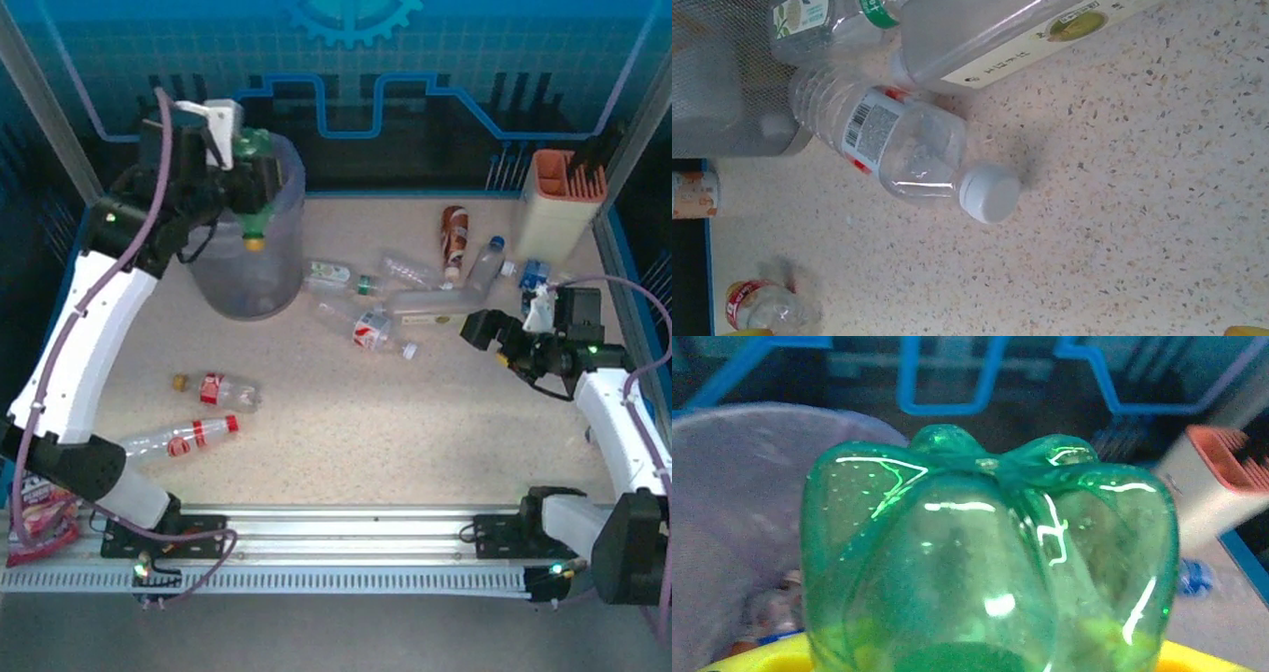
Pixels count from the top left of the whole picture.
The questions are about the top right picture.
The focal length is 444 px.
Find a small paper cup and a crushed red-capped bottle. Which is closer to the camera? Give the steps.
Small paper cup: pixel (689, 193), depth ≈ 64.9 cm
Crushed red-capped bottle: pixel (770, 307), depth ≈ 43.1 cm
Depths: 43.1 < 64.9
Closer: crushed red-capped bottle
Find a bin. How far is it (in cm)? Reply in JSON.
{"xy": [696, 36], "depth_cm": 33.8}
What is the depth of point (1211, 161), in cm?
19.6
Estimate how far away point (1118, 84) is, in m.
0.226
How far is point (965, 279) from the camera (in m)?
0.304
